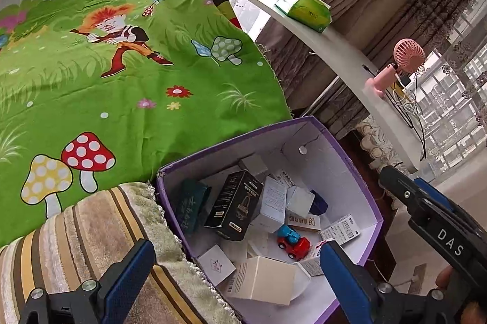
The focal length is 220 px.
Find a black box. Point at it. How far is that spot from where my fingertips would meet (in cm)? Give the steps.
Where the fingertips would meet: pixel (235, 236), depth ≈ 13.1 cm
Black box: pixel (233, 210), depth ≈ 26.2 cm
Forward = object depth - fingertip depth = 26.2 - 13.1 = 13.1 cm
Right of the fingertips ≈ -0.3 cm
Down from the fingertips ≈ 0.2 cm
Straight-line distance = √(forward² + right² + down²) = √(13.1² + (-0.3)² + 0.2²) = 13.1 cm
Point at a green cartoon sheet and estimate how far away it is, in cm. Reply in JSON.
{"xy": [100, 74], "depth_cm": 23.3}
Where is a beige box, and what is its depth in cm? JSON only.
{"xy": [264, 279], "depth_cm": 20.9}
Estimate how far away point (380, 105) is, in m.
0.375
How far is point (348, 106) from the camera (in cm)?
122.8
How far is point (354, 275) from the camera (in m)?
0.074
